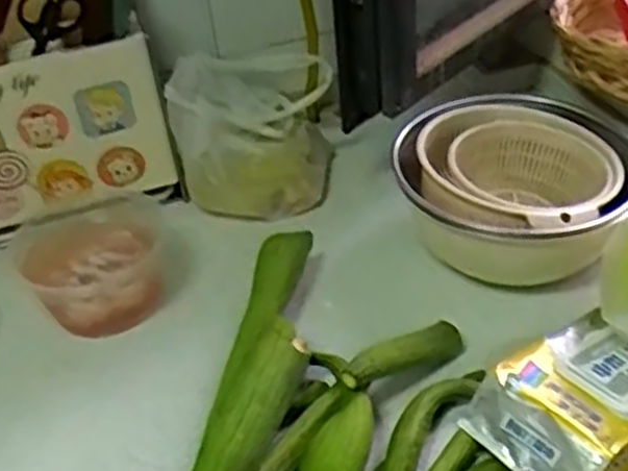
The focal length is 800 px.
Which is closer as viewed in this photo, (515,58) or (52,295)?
(52,295)

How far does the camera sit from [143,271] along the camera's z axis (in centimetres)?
85.9

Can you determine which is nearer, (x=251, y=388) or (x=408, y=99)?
(x=251, y=388)

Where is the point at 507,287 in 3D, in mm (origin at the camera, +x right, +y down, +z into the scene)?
(202, 54, 844)

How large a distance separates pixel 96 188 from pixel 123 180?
35mm

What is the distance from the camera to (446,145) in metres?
0.87

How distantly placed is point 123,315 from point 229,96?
31.5cm

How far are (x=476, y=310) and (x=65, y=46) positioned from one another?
21.00 inches

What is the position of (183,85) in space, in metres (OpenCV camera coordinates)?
(-0.153, -0.175, 0.941)

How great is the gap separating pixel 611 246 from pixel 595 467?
0.18 m

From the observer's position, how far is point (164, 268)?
0.89 m

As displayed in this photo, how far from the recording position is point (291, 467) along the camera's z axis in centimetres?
69.1

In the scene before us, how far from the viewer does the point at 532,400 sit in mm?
620

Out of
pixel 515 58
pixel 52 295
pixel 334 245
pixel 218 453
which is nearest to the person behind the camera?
pixel 218 453

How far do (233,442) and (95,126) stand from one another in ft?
1.47

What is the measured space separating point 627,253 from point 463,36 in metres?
0.41

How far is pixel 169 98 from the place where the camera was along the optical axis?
0.93 metres

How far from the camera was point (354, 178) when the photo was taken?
1062 mm

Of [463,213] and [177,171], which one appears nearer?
[463,213]

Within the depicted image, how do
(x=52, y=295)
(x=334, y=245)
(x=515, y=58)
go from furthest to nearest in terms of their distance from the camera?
(x=515, y=58) → (x=334, y=245) → (x=52, y=295)

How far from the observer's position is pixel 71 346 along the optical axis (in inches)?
34.44

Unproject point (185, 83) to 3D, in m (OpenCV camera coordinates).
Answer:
(-0.151, -0.179, 0.947)

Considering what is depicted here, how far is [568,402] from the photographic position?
616 mm
